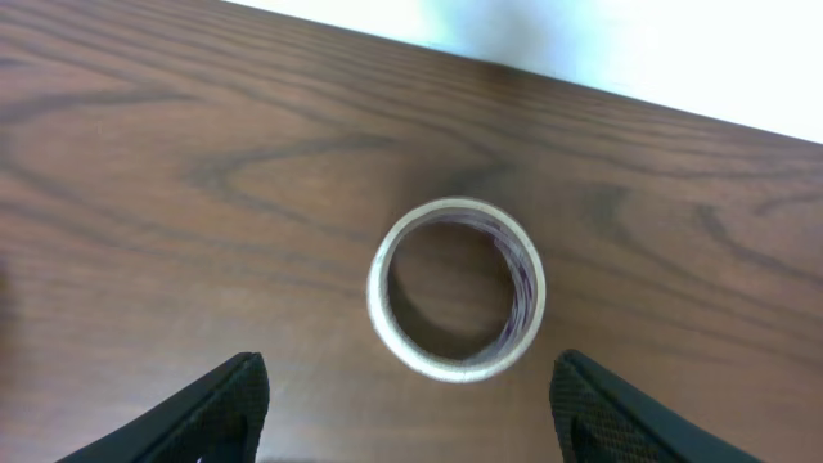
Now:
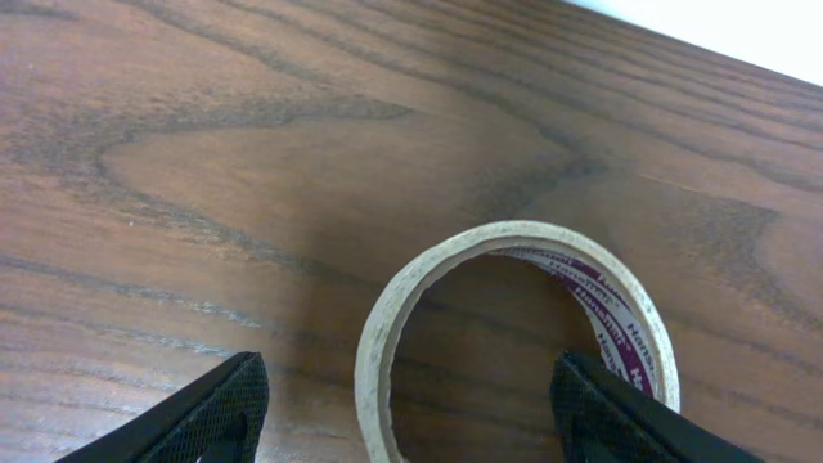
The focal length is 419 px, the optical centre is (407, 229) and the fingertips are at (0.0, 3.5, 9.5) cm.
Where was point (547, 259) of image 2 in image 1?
[474, 221]
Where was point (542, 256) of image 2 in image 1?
[470, 220]
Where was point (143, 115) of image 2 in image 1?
[242, 151]
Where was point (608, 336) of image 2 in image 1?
[514, 265]
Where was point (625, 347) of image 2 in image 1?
[521, 270]
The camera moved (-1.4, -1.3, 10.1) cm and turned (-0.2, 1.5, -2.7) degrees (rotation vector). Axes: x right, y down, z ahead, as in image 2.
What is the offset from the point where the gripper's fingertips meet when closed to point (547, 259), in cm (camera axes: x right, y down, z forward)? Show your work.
In image 1: (474, 221)
Lens distortion: small
Without the rotation = (474, 221) rotated by (0.2, -1.5, 2.7) degrees = (463, 222)
Shift in x = 463 - 547 = -84 px
Pixels from centre = 463 - 407 = 56 px
Depth = (focal length * move right - pixels from centre * move ahead) / shift = (419 * (-1.4) - 56 * 10.1) / (-84) = (-586.6 - 565.6) / (-84) = -1152.2 / (-84) = 13.7 cm
Right of the camera = (x - centre x) * depth / focal length = (547 - 407) * 13.7 / 419 = 4.6 cm
Down from the camera = (y - centre y) * depth / focal length = (259 - 229) * 13.7 / 419 = 1.0 cm
From the fingertips = (right, down, depth) - fingertips = (4.6, 1.0, 13.7) - (0.0, 3.5, 9.5) = (4.6, -2.5, 4.2) cm
Between the fingers? no
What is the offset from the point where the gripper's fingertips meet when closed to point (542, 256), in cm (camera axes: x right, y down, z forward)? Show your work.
In image 1: (470, 220)
Lens distortion: small
Without the rotation = (470, 220) rotated by (0.2, -1.5, 2.7) degrees = (459, 221)
Shift in x = 459 - 542 = -83 px
Pixels from centre = 459 - 407 = 52 px
Depth = (focal length * move right - pixels from centre * move ahead) / shift = (419 * (-1.4) - 52 * 10.1) / (-83) = (-586.6 - 525.2) / (-83) = -1111.8 / (-83) = 13.4 cm
Right of the camera = (x - centre x) * depth / focal length = (542 - 407) * 13.4 / 419 = 4.3 cm
Down from the camera = (y - centre y) * depth / focal length = (256 - 229) * 13.4 / 419 = 0.9 cm
From the fingertips = (right, down, depth) - fingertips = (4.3, 0.9, 13.4) - (0.0, 3.5, 9.5) = (4.3, -2.6, 3.9) cm
Between the fingers? no
